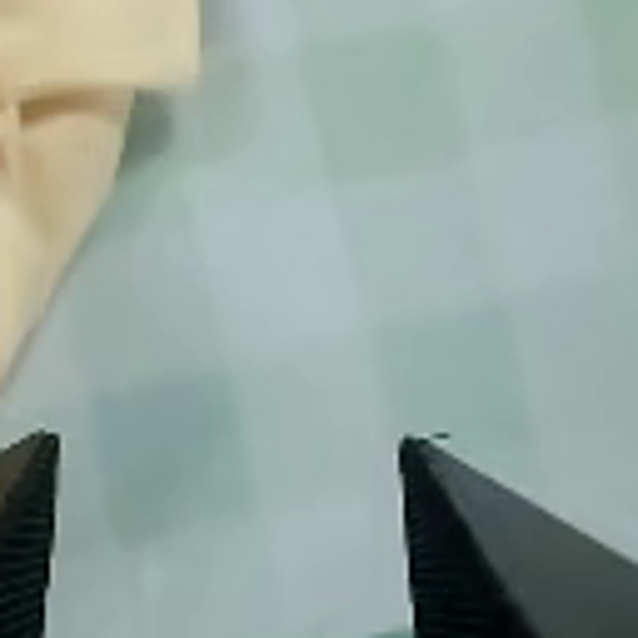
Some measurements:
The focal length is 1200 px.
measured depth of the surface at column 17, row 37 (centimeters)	32
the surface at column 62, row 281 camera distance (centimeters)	32
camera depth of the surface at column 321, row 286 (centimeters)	33
